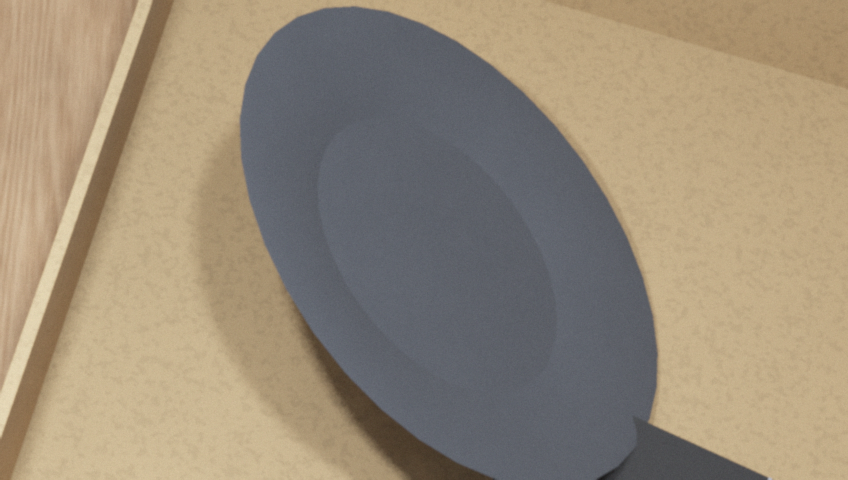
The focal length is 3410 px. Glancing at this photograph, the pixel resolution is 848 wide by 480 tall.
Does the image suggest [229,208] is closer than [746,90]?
Yes

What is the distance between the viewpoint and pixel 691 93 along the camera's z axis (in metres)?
1.60

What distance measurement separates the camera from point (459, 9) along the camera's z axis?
5.268 ft

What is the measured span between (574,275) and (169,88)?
20.3cm

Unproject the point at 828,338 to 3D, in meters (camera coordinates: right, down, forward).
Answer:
(0.180, 0.044, 1.520)

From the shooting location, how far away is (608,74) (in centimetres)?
159.9

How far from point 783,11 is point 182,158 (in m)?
0.30

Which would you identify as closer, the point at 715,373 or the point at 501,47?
the point at 715,373

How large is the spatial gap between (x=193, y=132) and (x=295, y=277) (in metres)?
0.19

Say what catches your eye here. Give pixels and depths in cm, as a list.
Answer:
- plate [448, 246]: 144.4 cm

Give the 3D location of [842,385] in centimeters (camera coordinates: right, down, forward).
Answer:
(18.5, 6.4, 150.4)

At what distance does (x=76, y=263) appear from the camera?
4.586ft

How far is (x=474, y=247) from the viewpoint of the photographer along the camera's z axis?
1.46 metres

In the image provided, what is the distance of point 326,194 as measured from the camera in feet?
4.61

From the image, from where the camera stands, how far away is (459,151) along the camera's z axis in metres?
1.49

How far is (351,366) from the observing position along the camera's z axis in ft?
4.41

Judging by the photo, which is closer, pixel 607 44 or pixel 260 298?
pixel 260 298

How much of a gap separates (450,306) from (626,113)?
0.20 m
